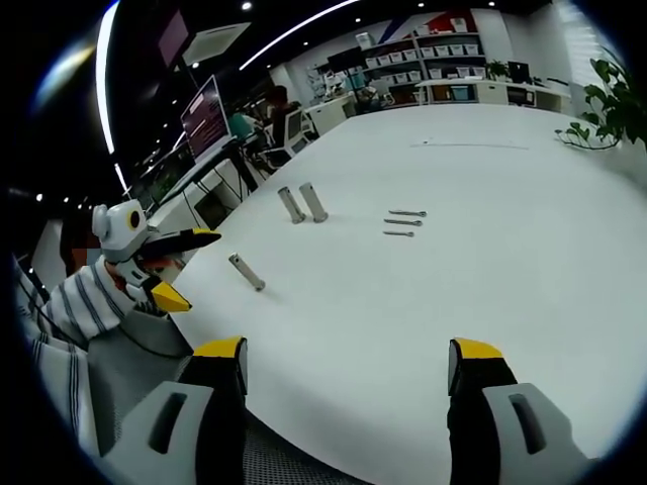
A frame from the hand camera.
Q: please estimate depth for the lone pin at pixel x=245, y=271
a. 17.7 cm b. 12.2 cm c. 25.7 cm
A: c
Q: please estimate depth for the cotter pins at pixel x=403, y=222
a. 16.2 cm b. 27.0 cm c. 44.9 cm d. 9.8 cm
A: b
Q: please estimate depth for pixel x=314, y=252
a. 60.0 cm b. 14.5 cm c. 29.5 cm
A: c
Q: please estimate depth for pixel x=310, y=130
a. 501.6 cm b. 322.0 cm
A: b
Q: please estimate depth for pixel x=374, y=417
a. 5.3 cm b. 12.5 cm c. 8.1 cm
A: b
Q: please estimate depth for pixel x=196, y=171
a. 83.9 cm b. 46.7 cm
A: b
